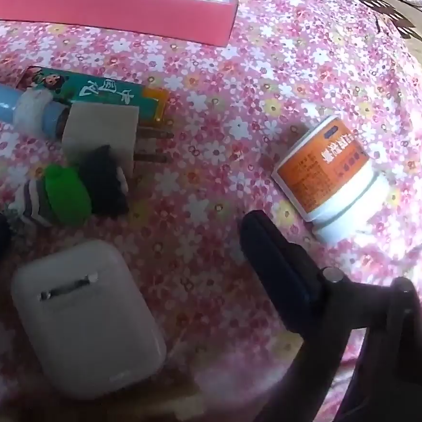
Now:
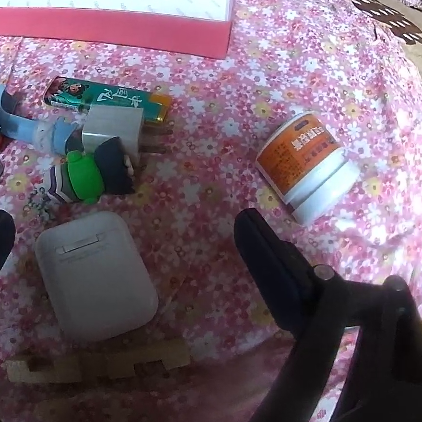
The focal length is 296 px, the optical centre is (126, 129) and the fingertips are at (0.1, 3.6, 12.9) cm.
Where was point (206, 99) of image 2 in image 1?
[208, 93]
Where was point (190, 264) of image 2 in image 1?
[199, 298]
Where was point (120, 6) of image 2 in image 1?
out of view
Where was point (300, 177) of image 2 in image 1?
[330, 194]
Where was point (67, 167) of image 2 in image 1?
[45, 184]
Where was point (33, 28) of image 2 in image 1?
[4, 9]
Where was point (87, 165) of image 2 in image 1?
[69, 182]
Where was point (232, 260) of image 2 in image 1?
[248, 289]
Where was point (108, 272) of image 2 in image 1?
[104, 320]
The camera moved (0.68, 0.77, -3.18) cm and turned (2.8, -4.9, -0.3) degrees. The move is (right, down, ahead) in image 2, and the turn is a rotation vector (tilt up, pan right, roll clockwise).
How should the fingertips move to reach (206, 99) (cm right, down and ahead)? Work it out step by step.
Match in image 1: (208, 93)
Lens distortion: small
Corrected for the turn = (208, 93) rotated by (-2.8, 4.9, 0.3) degrees = (236, 107)
Disparity in x = 236 - 206 = 30 px
Pixels from centre = 236 - 126 = 110 px
Depth = (focal length * move right - pixels from centre * move ahead) / disparity = (296 * 0.68 - 110 * (-3.18)) / 30 = (201.28 - (-349.8)) / 30 = 551.08 / 30 = 18.4 cm
Right of the camera ~ 5.2 cm
Down from the camera ~ -2.0 cm
Offset = (right, down, depth) - fingertips = (5.2, -2.0, 18.4) - (0.1, 3.6, 12.9) = (5.1, -5.6, 5.5) cm
Would closing now pinch that exact spot? no
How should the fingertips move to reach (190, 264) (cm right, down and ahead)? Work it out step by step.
Match in image 1: (199, 298)
Lens distortion: too large to triangulate
Estimated depth ~ 12.4 cm
Right of the camera ~ 2.9 cm
Down from the camera ~ 6.2 cm
Offset = (right, down, depth) - fingertips = (2.9, 6.2, 12.4) - (0.1, 3.6, 12.9) = (2.8, 2.6, -0.5) cm
Would closing now pinch that exact spot? no
